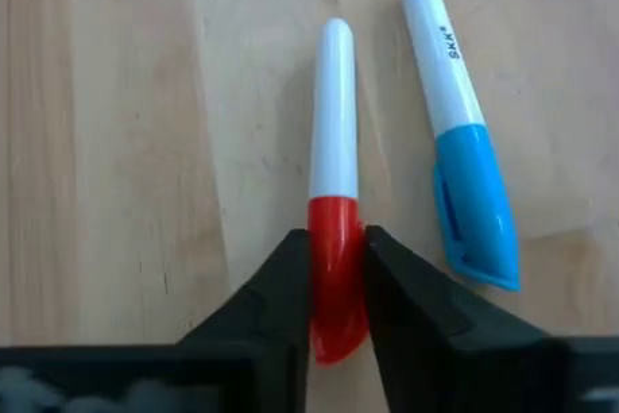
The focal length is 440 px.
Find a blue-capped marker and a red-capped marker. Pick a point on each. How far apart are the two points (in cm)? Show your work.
Blue-capped marker: pixel (480, 239), depth ≈ 8.4 cm
Red-capped marker: pixel (339, 320), depth ≈ 8.6 cm
Gap in the image plane ≈ 3.1 cm
Depth gap = 8.6 - 8.4 = 0.2 cm
Total distance = sqrt(gap in the image plane^2 + depth gap^2) = sqrt(3.1^2 + 0.2^2) = 3.1 cm
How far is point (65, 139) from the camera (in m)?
0.114
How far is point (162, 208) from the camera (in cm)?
10.5
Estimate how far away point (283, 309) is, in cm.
6.7
